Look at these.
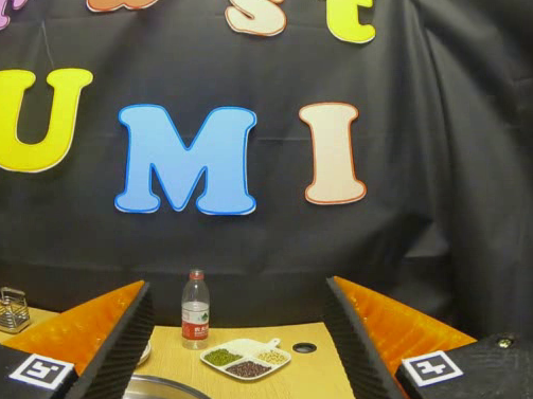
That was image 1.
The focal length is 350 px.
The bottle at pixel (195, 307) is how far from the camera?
Around 686 millimetres.
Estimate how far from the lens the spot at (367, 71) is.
Around 907 millimetres.
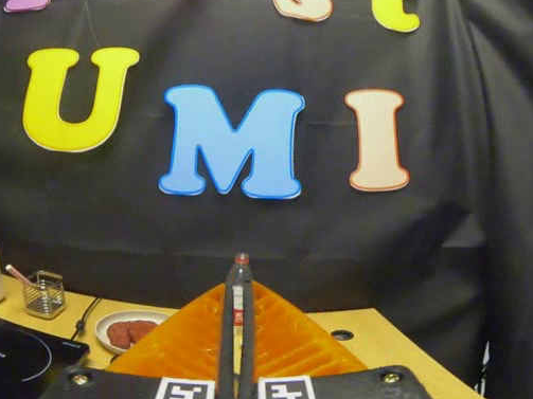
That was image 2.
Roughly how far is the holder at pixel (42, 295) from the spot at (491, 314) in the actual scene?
Around 1113 millimetres.
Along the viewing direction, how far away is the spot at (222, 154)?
Around 804 millimetres.
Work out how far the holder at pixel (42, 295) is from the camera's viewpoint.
Around 614 millimetres.
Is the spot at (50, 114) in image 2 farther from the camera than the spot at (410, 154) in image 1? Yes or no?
No.
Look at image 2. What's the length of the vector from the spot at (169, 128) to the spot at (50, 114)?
Around 335 millimetres.
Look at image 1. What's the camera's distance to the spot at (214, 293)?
Around 815 millimetres.
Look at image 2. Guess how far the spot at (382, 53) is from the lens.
Around 852 millimetres.
